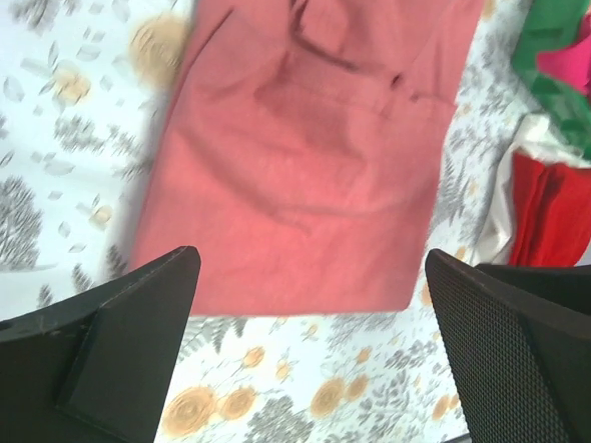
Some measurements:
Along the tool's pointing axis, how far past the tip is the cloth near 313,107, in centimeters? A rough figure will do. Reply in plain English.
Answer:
The forward distance from the fingertips along the gripper's axis to the cloth near 313,107 is 13 centimeters.
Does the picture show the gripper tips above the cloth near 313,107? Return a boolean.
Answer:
False.
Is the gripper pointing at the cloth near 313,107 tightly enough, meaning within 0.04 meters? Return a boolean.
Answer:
True
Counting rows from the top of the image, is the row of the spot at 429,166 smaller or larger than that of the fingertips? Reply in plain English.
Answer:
The row number is smaller for the spot at 429,166.
